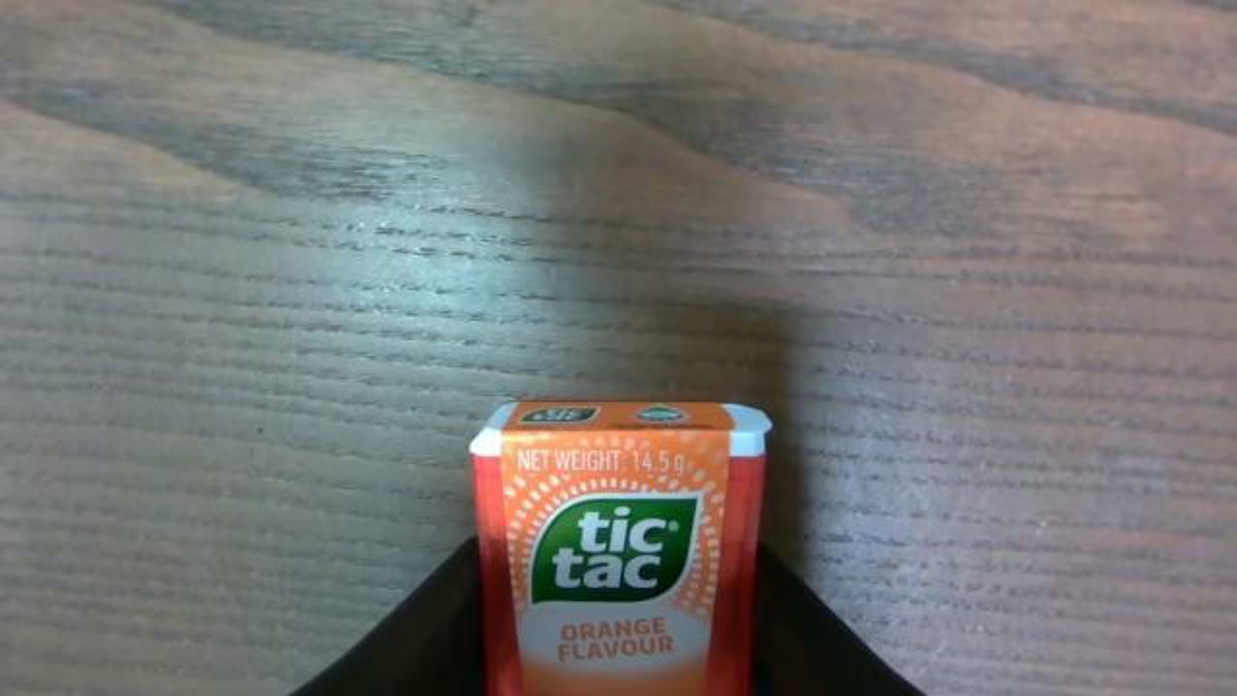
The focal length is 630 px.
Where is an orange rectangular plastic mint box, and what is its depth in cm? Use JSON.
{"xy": [621, 484], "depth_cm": 7.7}
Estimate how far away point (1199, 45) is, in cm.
8.3
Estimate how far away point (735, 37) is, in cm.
8.3
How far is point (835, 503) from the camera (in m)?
0.093
